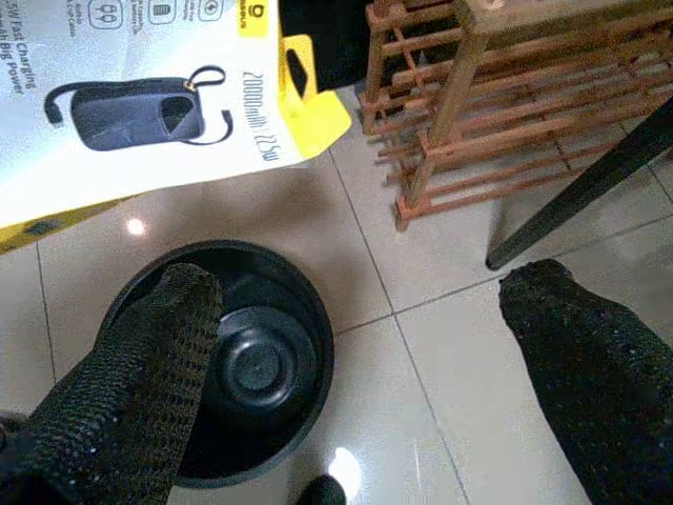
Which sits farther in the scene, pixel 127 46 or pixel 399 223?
pixel 399 223

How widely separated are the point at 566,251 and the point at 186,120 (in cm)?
66.1

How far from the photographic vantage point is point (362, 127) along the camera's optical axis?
759 millimetres

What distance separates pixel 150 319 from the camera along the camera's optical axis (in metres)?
0.07

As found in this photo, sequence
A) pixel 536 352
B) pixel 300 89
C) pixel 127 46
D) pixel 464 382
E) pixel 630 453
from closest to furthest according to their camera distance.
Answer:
pixel 630 453
pixel 536 352
pixel 127 46
pixel 300 89
pixel 464 382

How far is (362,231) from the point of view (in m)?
0.70

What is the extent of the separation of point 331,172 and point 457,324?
1.073 feet

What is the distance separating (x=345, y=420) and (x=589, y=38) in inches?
23.18

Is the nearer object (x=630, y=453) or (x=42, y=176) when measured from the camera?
(x=630, y=453)

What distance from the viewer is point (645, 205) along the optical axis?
0.69m

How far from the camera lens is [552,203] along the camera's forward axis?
0.48 m

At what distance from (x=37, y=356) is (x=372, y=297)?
53.4 cm

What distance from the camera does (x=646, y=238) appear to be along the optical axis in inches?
26.81

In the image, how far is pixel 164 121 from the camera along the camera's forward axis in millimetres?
184

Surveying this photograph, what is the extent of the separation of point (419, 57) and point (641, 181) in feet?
1.45

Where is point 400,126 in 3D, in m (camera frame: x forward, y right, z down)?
(0.726, 0.109, -0.207)

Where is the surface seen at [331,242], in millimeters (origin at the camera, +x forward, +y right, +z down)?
(701, -8, -9)

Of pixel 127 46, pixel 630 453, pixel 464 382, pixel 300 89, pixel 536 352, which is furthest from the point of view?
pixel 464 382

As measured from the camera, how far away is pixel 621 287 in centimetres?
66.3

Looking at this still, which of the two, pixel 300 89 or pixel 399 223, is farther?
pixel 399 223

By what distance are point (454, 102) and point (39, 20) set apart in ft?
1.05

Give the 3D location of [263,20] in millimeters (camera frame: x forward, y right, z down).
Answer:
(189, -33, -102)

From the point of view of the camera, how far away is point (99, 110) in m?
0.17
